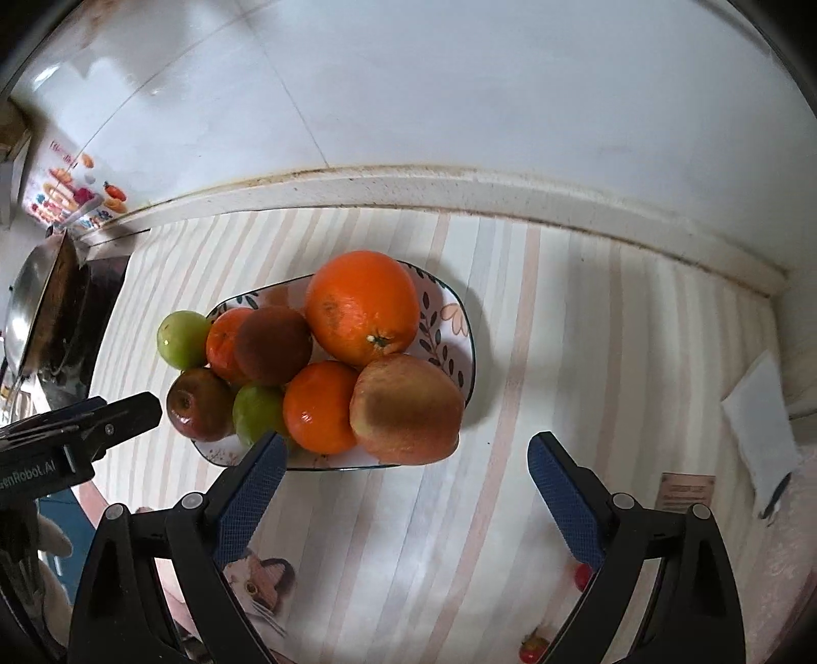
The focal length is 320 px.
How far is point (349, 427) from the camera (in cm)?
18.7
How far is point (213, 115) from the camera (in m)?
0.20
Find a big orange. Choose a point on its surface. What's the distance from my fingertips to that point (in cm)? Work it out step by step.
Where the fingertips would meet: at (409, 434), depth ~ 12.9 cm
Big orange: at (361, 312), depth ~ 17.7 cm
Forward = object depth - fingertip depth = 17.7 - 12.9 = 4.8 cm
Right of the fingertips ~ -2.6 cm
Down from the fingertips ~ -5.6 cm
Straight-line distance = sqrt(forward**2 + right**2 + down**2) = sqrt(4.8**2 + (-2.6)**2 + (-5.6)**2) = 7.8 cm
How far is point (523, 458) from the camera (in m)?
0.21
